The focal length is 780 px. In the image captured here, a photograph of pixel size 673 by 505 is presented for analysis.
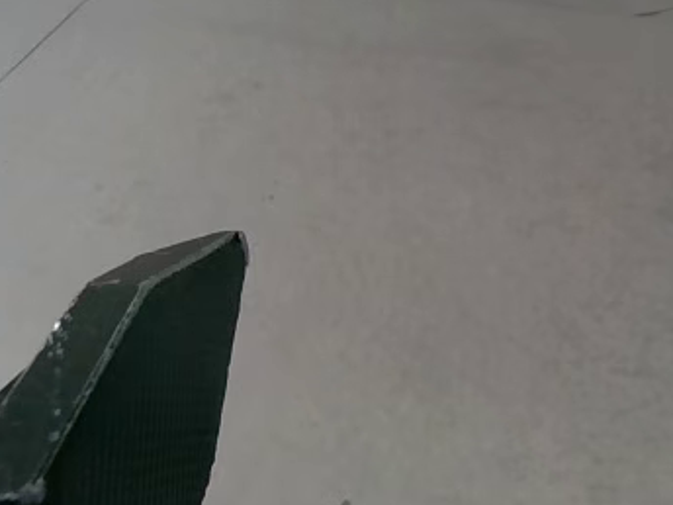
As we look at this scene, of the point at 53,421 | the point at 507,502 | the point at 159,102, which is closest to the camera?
the point at 53,421

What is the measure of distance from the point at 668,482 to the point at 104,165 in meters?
0.232

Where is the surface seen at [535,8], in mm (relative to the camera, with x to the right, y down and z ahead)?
(99, -122, 372)

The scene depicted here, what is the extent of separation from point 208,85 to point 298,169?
7.3 cm

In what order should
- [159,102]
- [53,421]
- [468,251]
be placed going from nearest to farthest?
[53,421] → [468,251] → [159,102]

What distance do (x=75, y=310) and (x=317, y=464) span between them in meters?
0.155

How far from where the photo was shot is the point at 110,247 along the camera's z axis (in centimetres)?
28.4

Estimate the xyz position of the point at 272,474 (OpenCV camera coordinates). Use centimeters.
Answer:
(-1.7, 6.1, 21.9)

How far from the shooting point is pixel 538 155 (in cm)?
29.9

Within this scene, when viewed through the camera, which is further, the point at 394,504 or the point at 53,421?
the point at 394,504

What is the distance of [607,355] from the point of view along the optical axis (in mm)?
235

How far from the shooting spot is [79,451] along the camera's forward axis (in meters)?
0.066

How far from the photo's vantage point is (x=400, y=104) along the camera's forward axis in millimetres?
328

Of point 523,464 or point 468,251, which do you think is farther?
point 468,251

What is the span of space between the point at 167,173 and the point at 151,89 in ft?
0.194

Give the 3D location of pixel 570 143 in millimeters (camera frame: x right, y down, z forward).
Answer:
(95, -44, 304)

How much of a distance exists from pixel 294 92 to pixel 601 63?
0.460ft

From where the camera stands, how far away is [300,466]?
0.220m

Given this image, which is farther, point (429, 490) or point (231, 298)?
point (429, 490)

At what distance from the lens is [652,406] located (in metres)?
0.222

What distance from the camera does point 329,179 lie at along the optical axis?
299mm

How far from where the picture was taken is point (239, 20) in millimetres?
382

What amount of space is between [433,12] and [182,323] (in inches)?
12.72
